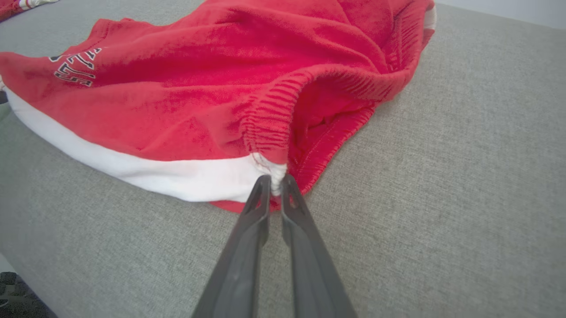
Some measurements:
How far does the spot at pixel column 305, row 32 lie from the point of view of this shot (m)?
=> About 0.132 m
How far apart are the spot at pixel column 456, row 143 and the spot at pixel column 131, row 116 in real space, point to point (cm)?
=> About 22.2 cm
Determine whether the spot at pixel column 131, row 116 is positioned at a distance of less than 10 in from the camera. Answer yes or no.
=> Yes
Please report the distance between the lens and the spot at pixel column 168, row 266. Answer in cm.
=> About 11.8 cm
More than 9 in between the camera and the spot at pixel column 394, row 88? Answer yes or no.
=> No
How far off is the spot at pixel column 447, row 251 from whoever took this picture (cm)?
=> About 10.7 cm
